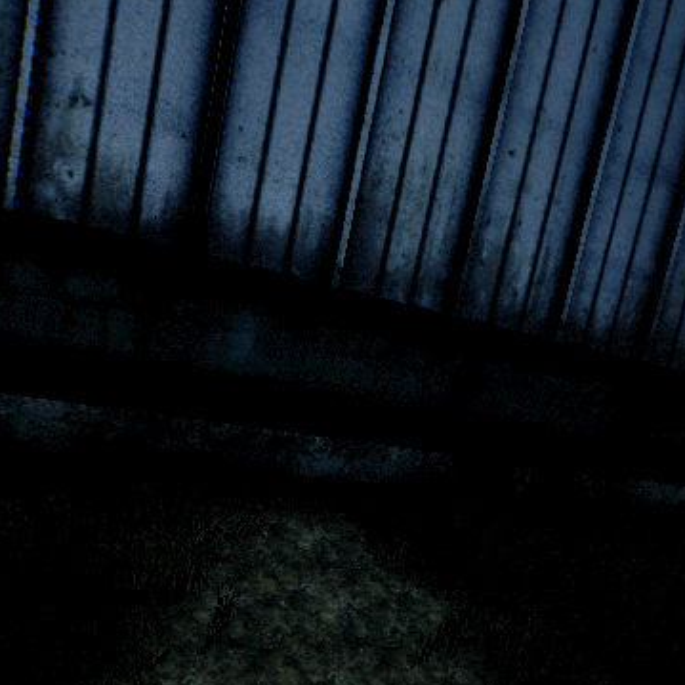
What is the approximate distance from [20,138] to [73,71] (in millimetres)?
743

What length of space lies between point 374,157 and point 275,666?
4900 mm

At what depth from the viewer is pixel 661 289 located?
7737 mm

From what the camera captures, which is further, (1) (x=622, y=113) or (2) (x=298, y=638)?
(1) (x=622, y=113)

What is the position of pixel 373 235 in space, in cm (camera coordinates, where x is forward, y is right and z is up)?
(663, 35, 108)

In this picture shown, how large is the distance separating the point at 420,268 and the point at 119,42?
11.2ft

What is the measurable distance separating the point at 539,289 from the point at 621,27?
3085 mm

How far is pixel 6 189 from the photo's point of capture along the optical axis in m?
5.52

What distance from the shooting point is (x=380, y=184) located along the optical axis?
21.7ft

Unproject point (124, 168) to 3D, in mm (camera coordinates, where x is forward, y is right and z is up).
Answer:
(5887, -1907, 1499)

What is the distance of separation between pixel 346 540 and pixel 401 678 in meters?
1.77

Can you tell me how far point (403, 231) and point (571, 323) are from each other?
2496 mm

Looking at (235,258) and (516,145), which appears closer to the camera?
(235,258)

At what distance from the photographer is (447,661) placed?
15.0 feet

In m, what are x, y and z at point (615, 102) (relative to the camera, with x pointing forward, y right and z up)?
(7.25, 3.19, 2.74)

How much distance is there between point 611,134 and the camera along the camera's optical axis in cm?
727

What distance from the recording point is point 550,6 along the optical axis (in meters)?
7.03

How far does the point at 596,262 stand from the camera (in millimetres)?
7514

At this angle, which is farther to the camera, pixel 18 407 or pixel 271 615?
pixel 18 407

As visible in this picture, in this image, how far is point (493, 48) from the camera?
686 cm

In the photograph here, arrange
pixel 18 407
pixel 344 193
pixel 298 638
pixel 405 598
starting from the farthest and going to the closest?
pixel 344 193 > pixel 18 407 > pixel 405 598 > pixel 298 638

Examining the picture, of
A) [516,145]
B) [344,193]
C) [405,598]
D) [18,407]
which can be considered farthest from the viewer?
[516,145]

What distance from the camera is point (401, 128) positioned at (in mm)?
6629
